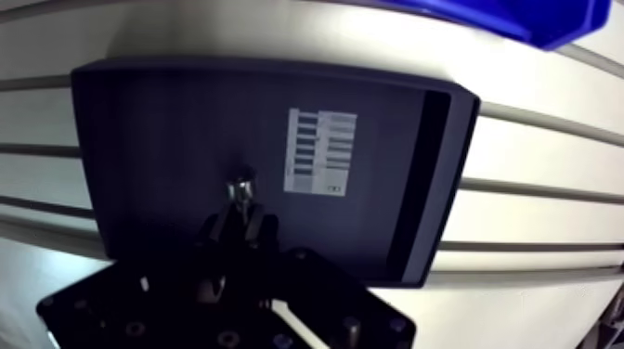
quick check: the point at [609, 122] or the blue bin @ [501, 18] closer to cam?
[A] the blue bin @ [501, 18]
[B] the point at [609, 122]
[A] the blue bin @ [501, 18]
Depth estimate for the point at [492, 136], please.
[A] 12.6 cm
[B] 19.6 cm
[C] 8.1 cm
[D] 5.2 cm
[B] 19.6 cm
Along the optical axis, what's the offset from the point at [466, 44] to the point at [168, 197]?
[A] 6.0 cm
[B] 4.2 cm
[B] 4.2 cm
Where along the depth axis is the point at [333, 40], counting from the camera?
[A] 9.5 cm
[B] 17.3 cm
[B] 17.3 cm
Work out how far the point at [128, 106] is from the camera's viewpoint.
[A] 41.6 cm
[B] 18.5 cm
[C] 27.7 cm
[B] 18.5 cm
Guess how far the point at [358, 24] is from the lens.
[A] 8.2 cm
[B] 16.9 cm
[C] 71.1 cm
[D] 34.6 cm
[B] 16.9 cm
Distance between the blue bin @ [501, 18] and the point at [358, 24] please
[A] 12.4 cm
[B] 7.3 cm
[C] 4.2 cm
[B] 7.3 cm
